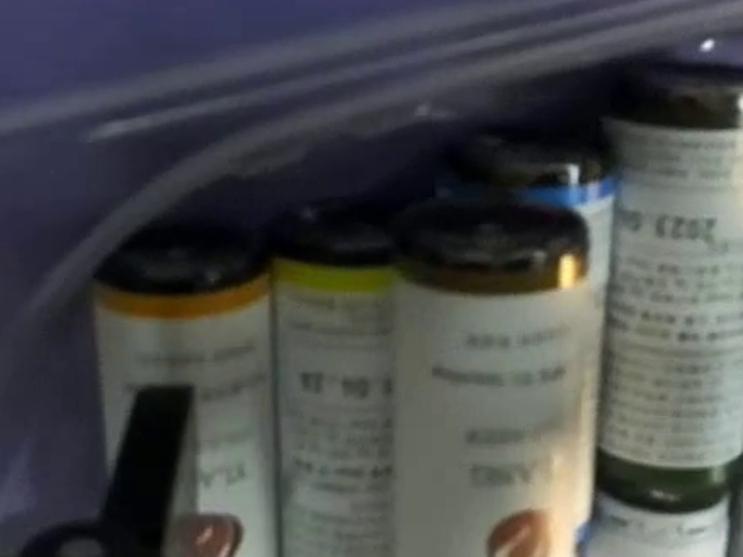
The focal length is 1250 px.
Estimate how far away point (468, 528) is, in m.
0.162
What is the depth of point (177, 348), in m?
0.166
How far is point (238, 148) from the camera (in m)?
0.183
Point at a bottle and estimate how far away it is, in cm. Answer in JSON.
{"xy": [495, 306], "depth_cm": 15.1}
